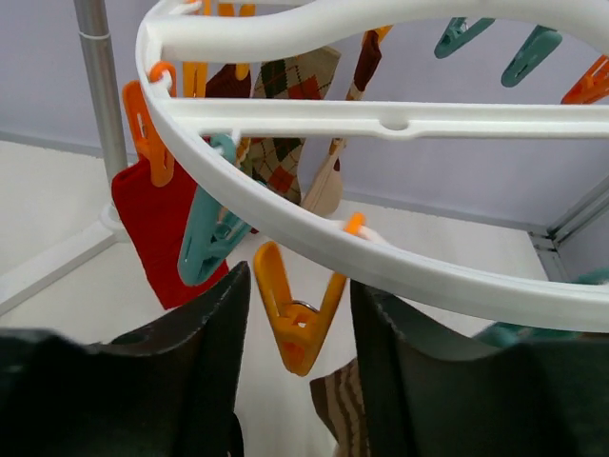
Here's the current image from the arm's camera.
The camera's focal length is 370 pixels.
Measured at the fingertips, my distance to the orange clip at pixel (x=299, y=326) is 21 mm.
